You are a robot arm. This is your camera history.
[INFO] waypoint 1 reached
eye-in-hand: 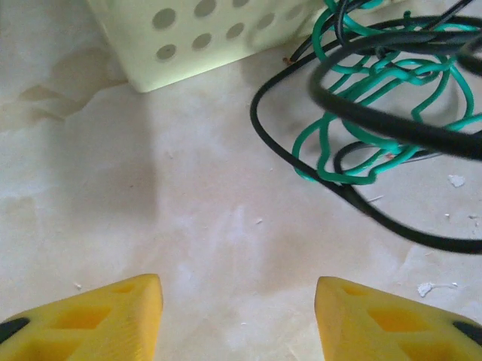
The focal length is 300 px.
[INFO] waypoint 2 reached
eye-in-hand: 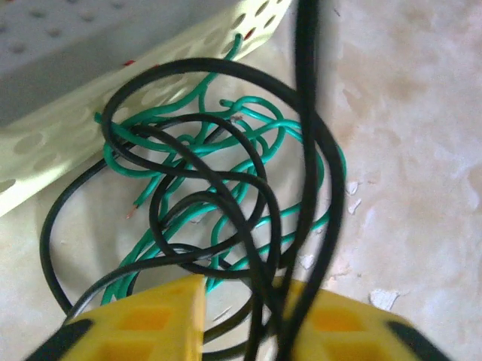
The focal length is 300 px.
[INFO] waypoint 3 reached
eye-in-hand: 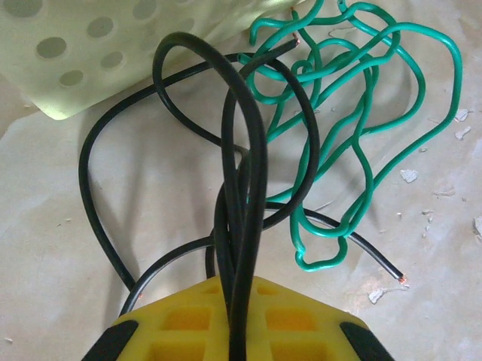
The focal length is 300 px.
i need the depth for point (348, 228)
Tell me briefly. Depth: 11.2 cm.
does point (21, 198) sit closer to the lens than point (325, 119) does yes
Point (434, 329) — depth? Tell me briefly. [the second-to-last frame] Approximately 14.3 cm.
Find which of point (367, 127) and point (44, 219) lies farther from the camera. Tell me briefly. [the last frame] My answer is point (367, 127).
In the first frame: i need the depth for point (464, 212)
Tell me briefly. Close to 13.3 cm.
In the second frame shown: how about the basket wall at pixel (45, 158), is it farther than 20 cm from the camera no
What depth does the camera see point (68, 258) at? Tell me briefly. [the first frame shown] Roughly 10.3 cm.
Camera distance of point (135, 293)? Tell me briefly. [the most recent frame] Around 10.3 cm.
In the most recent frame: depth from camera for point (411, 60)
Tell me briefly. I'd say 14.4 cm.
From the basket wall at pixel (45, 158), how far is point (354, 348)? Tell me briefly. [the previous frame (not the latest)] Around 10.4 cm.
